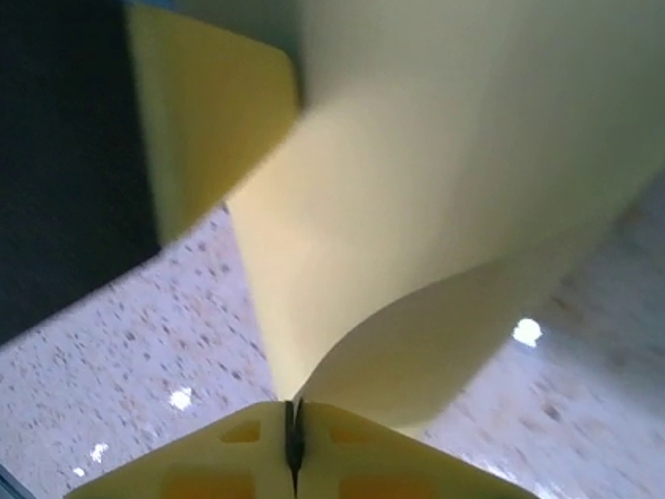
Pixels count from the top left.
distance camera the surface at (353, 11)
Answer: 10.2 cm
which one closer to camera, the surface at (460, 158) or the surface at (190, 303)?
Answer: the surface at (460, 158)
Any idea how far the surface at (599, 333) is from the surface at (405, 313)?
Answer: 3.4 cm
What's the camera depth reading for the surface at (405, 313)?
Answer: 11.8 cm
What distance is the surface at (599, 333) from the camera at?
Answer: 9.8 cm
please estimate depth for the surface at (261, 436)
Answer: 7.9 cm
